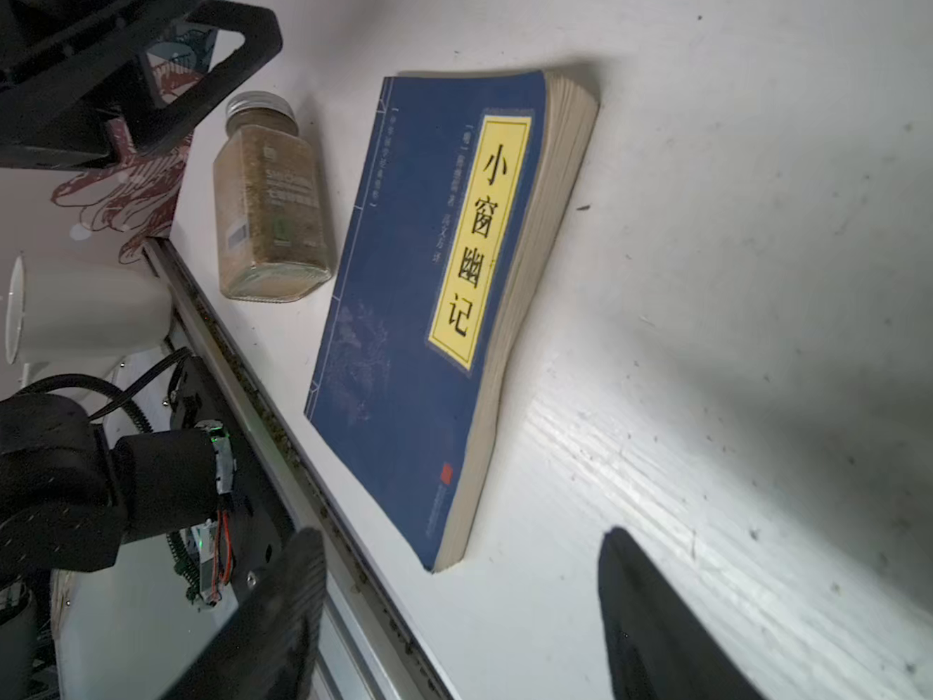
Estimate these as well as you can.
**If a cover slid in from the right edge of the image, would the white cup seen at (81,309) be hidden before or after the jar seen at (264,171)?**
After.

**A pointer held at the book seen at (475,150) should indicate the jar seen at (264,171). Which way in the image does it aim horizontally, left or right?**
Left.

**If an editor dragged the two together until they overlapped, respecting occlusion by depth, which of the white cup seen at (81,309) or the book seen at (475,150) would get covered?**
The white cup.

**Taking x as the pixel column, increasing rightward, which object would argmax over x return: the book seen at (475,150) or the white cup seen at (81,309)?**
The book.

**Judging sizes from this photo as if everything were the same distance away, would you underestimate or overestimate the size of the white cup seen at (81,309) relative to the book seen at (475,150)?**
Underestimate.

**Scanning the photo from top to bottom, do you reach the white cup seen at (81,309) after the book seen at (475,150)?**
Yes.

